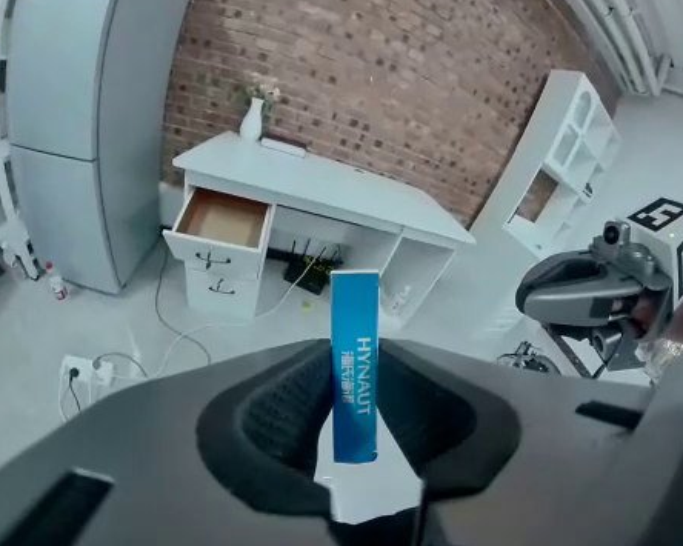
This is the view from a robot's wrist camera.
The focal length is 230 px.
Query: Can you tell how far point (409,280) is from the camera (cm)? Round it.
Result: 142 centimeters
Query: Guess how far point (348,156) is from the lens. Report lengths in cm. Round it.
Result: 131 centimeters
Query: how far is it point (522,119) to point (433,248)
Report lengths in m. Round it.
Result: 1.36 meters
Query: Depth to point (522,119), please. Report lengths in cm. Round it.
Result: 126 centimeters
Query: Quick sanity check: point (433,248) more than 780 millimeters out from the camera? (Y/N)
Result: Y
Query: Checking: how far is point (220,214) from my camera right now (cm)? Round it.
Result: 90 centimeters
